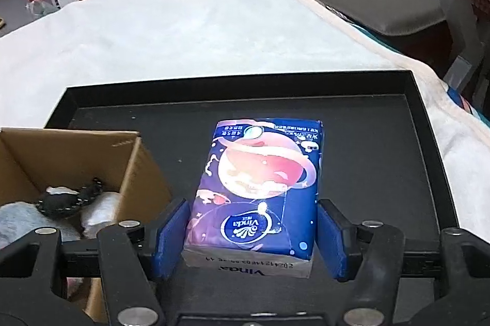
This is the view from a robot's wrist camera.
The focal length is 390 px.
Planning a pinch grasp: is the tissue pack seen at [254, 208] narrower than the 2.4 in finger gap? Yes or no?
Yes

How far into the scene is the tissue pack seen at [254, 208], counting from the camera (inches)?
5.0 in or so.

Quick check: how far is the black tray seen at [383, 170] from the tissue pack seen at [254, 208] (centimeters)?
Straight line: 25.3 cm.

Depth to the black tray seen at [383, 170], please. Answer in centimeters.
I'd estimate 34.6 cm.

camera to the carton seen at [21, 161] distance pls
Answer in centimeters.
It's about 31.8 cm away.

